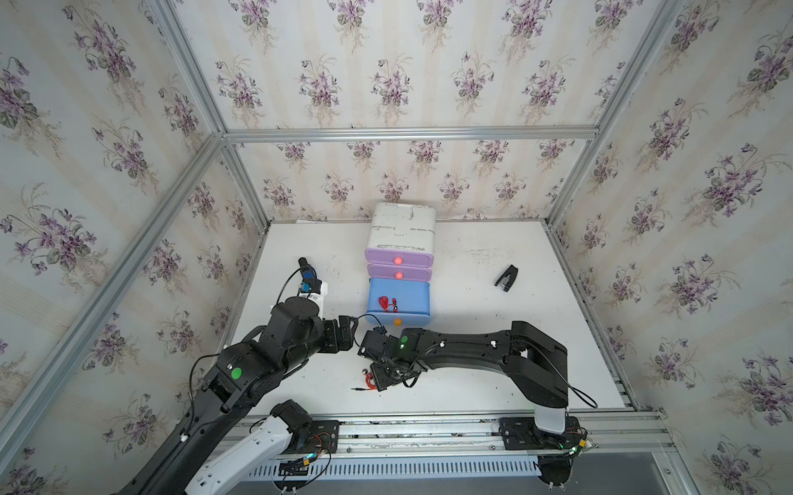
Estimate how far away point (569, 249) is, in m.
1.183
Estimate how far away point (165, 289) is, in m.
0.751
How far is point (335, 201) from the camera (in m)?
1.194
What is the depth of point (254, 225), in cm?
121.0
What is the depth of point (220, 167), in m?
0.987
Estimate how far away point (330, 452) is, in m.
0.720
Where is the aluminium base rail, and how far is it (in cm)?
(621, 434), 76.5 cm
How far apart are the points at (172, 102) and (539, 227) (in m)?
1.273
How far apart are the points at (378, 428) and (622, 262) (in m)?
0.852
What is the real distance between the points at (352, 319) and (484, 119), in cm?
75.3
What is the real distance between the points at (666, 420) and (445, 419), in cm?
55.9
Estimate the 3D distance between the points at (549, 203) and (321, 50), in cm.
97.9
